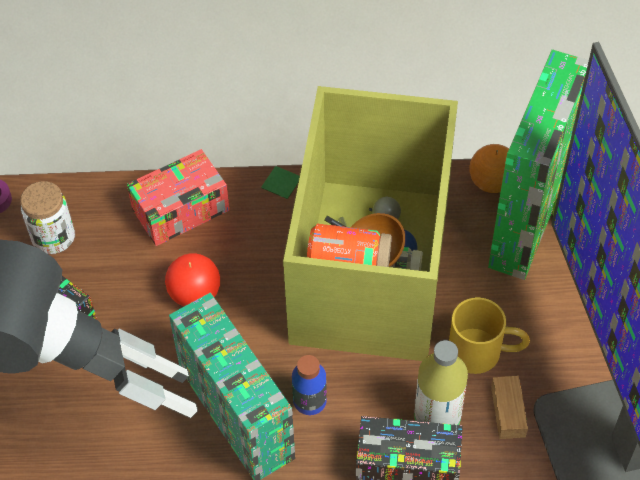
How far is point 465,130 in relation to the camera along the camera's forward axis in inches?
118.91

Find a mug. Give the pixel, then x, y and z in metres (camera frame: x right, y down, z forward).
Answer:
[482,328], at (0.233, 0.127, 1.946)

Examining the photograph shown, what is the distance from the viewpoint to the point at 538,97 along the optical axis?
1832 millimetres

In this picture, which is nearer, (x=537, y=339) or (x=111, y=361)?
(x=111, y=361)

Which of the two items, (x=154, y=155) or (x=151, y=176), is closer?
(x=151, y=176)

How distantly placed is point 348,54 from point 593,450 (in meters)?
1.525

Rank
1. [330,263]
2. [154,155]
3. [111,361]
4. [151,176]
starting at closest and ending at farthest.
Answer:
1. [111,361]
2. [330,263]
3. [151,176]
4. [154,155]

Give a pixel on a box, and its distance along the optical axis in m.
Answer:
(536,164), 1.776 m

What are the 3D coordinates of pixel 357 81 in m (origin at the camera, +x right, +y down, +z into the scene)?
(0.086, -0.363, 3.103)

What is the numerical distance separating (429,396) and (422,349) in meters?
0.148

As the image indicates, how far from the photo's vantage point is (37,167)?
2.978 m

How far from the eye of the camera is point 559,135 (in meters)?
1.795

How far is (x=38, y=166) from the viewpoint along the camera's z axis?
2.980 metres

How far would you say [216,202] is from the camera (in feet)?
6.701

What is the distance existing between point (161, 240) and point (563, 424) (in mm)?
651

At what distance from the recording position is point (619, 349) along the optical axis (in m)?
1.710

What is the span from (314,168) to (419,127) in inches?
6.60

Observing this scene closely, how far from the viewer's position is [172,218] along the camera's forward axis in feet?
6.600

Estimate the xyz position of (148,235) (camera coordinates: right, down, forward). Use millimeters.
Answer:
(-260, -7, 2055)
